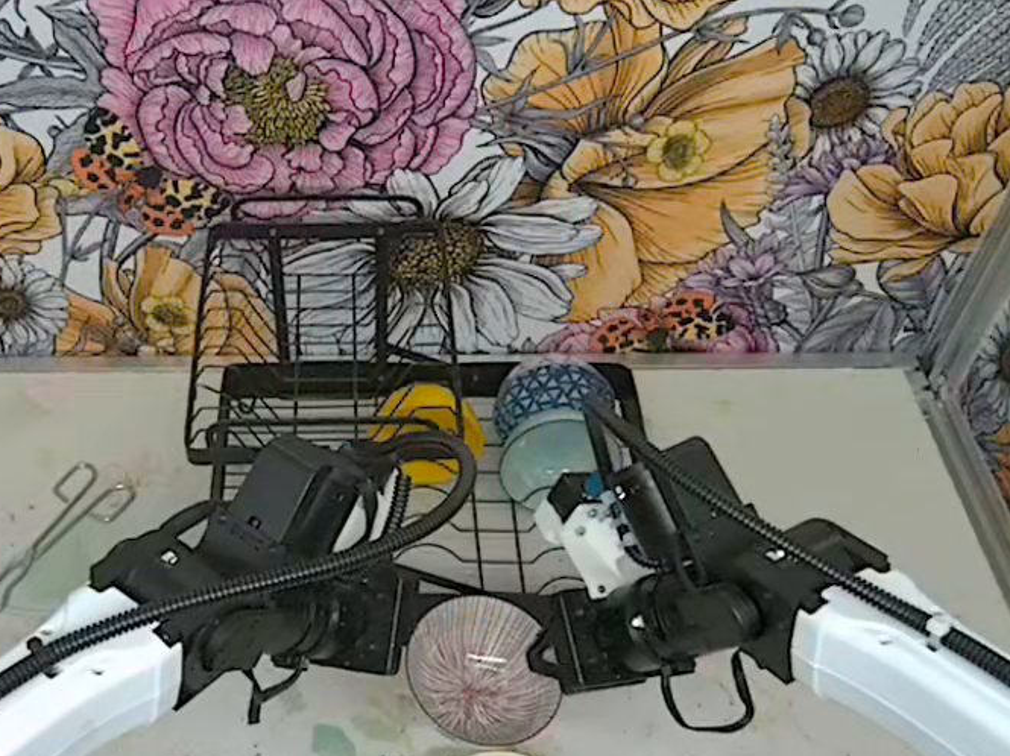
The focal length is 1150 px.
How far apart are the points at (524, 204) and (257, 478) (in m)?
0.591
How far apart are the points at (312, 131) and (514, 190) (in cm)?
20.4
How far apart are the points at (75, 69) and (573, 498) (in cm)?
58.9
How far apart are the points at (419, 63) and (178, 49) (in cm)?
21.1
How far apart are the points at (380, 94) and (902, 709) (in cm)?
70.7
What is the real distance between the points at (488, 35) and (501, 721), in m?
0.583
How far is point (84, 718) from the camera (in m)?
0.527
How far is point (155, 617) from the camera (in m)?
0.558
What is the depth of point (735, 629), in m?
0.617
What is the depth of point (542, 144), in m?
1.077
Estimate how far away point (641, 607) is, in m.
0.724
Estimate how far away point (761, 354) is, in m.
1.293
